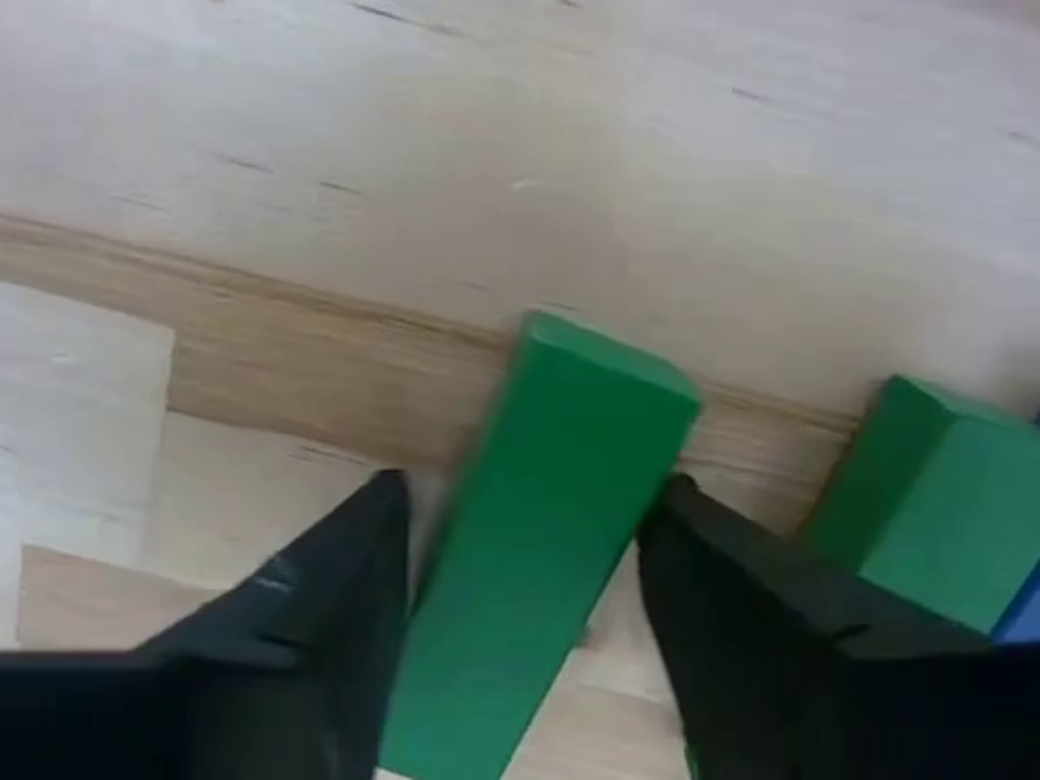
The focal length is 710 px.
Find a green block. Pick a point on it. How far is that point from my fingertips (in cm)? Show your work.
Where the fingertips would meet: at (536, 505), depth ≈ 10.9 cm
Green block: at (562, 477), depth ≈ 9.1 cm
Forward = object depth − fingertip depth = 9.1 − 10.9 = -1.8 cm
Right of the fingertips ≈ 0.2 cm
Down from the fingertips ≈ -0.7 cm
Straight-line distance = √(forward² + right² + down²) = √((-1.8)² + 0.2² + (-0.7)²) = 1.9 cm
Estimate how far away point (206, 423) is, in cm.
11.0
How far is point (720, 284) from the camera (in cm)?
9.7
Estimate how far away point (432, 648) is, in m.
0.101
